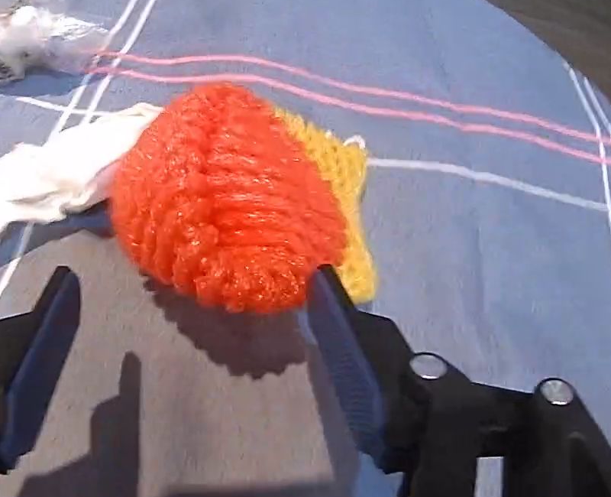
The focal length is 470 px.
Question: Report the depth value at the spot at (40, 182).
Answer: 16.6 centimeters

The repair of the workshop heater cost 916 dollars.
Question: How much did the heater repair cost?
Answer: 916 dollars

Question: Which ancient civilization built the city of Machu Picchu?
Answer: Machu Picchu was built by the Inca.

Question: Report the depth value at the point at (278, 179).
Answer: 14.1 centimeters

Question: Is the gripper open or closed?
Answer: The gripper is open, with its two fingers spread apart.

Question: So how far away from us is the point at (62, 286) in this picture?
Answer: 9.8 centimeters

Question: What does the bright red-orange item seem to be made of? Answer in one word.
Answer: Yarn

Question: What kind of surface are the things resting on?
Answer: They are on a blue cloth with white and pink lines.

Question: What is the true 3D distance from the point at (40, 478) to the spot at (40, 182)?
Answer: 11.7 centimeters

